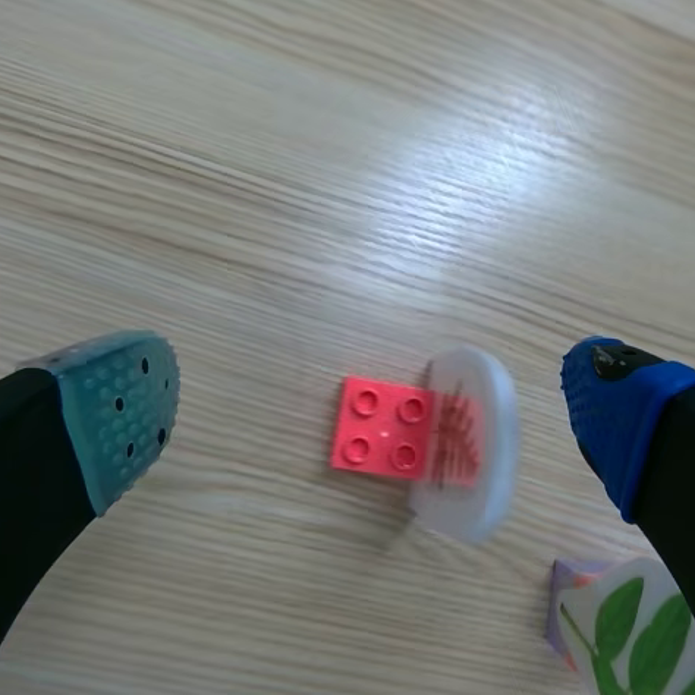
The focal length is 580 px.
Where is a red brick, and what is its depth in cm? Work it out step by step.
Pixel: (381, 427)
Edges: (375, 476), (389, 383)
Apparent span = √((389 - 375)² + (476 - 383)²) = 94 px
Actual span ≈ 3.4 cm
Distance = focal length · actual span / apparent span = 580 · 3.4 / 94 = 21.0 cm
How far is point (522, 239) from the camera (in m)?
0.25
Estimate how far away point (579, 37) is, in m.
0.27
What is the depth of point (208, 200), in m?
0.22
